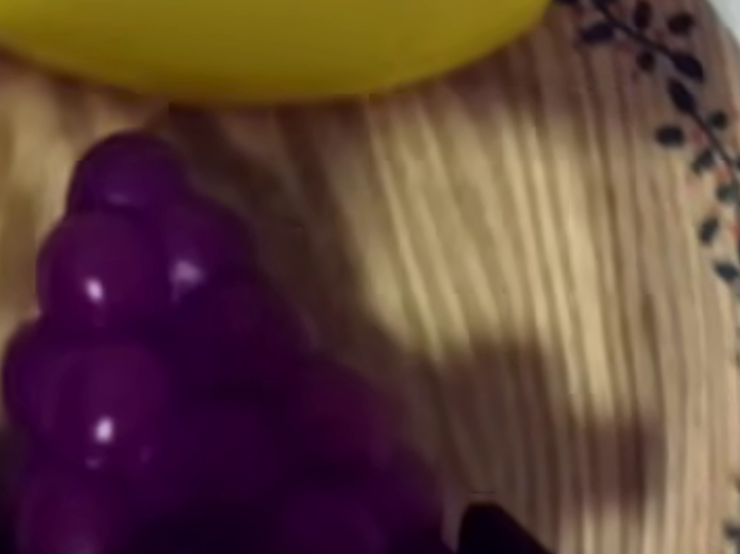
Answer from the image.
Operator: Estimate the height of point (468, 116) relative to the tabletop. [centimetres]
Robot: 0.0
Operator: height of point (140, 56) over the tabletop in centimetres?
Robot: 2.7
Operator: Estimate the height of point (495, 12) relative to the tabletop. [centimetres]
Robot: 2.8
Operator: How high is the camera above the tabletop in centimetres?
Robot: 16.0
